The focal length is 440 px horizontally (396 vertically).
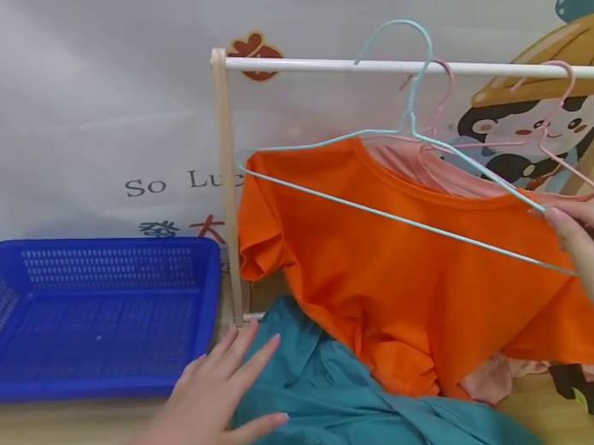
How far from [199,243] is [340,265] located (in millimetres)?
234

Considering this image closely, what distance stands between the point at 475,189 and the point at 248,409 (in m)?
0.418

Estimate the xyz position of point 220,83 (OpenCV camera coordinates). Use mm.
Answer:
(-72, -144, 408)

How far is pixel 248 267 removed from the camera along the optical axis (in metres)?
0.610

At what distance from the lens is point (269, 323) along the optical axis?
67.3 centimetres

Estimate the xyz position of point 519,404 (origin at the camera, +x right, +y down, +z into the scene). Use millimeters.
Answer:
(300, 273, 594)

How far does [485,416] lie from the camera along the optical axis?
54.6 centimetres

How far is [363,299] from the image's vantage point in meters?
0.618

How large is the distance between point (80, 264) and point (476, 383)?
0.616m

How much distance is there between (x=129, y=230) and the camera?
67.3 cm

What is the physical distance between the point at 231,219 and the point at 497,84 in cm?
34.7

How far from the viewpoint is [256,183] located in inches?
22.81

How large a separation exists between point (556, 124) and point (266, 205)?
1.252 feet

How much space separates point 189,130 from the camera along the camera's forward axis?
0.545m

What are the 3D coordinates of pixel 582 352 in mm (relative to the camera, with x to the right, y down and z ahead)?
(317, 161, 485)

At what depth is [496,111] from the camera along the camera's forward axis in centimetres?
51.3

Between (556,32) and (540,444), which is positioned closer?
(556,32)

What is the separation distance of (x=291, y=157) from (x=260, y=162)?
0.147 feet

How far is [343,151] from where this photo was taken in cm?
51.1
